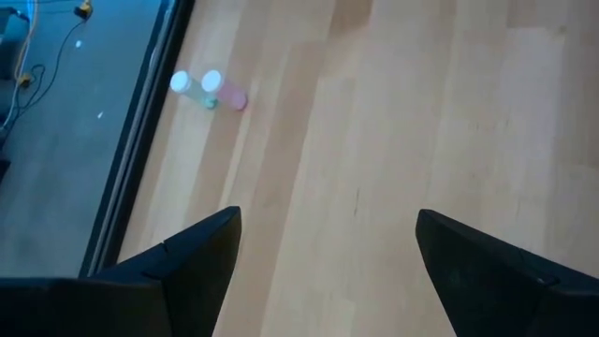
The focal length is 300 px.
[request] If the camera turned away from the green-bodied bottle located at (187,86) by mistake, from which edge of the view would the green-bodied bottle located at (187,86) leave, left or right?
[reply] Left.
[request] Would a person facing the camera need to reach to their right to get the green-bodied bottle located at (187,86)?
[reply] Yes.
